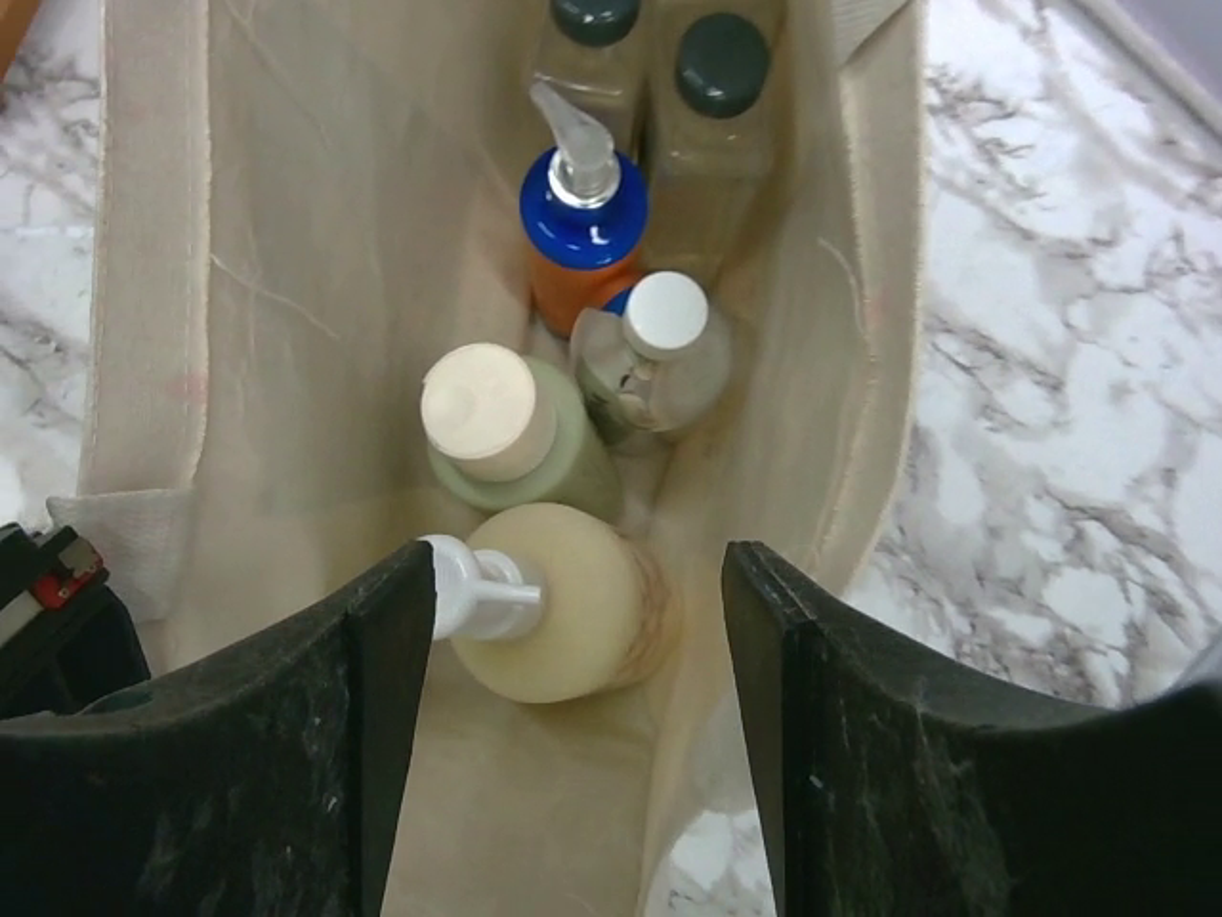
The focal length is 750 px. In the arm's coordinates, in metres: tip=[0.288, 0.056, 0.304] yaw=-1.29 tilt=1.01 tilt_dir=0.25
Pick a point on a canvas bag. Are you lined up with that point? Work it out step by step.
Canvas bag: pixel (316, 161)
Where the gripper would land if lowered straight down: (575, 555)
Offset right in the image: about -0.088 m
Offset up in the image: about 0.132 m
Image right, in the arm's axes = (cos(yaw), sin(yaw)) = (cos(-1.29), sin(-1.29)) = (0.277, -0.961)
Image up, in the arm's axes = (-sin(yaw), cos(yaw)) = (0.961, 0.277)
Move = offset right * image right + offset up * image up = -0.088 * (0.277, -0.961) + 0.132 * (0.961, 0.277) = (0.102, 0.121) m
Goal = tip + move = (0.288, 0.056) + (0.102, 0.121) = (0.390, 0.177) m
Distance to move = sqrt(0.102^2 + 0.121^2) = 0.158 m
Lined up (within 0.02 m)? 0.158 >= 0.02, so no
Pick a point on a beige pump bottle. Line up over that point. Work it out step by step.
Beige pump bottle: pixel (554, 606)
Where the gripper would land if lowered straight down: (575, 555)
Offset right in the image: about -0.008 m
Offset up in the image: about -0.020 m
Image right, in the arm's axes = (cos(yaw), sin(yaw)) = (cos(-1.29), sin(-1.29)) = (0.277, -0.961)
Image up, in the arm's axes = (-sin(yaw), cos(yaw)) = (0.961, 0.277)
Move = offset right * image right + offset up * image up = -0.008 * (0.277, -0.961) + (-0.020) * (0.961, 0.277) = (-0.021, 0.002) m
Goal = tip + move = (0.288, 0.056) + (-0.021, 0.002) = (0.267, 0.058) m
Distance to move = sqrt((-0.021)^2 + 0.002^2) = 0.021 m
Lined up already (within 0.02 m)? 0.021 >= 0.02, so no
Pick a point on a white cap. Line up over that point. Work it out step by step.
White cap: pixel (485, 411)
Where the gripper would land if lowered straight down: (575, 555)
Offset right in the image: about -0.034 m
Offset up in the image: about 0.055 m
Image right, in the arm's axes = (cos(yaw), sin(yaw)) = (cos(-1.29), sin(-1.29)) = (0.277, -0.961)
Image up, in the arm's axes = (-sin(yaw), cos(yaw)) = (0.961, 0.277)
Move = offset right * image right + offset up * image up = -0.034 * (0.277, -0.961) + 0.055 * (0.961, 0.277) = (0.043, 0.048) m
Goal = tip + move = (0.288, 0.056) + (0.043, 0.048) = (0.331, 0.104) m
Distance to move = sqrt(0.043^2 + 0.048^2) = 0.064 m
Lined up already (within 0.02 m)? 0.064 >= 0.02, so no
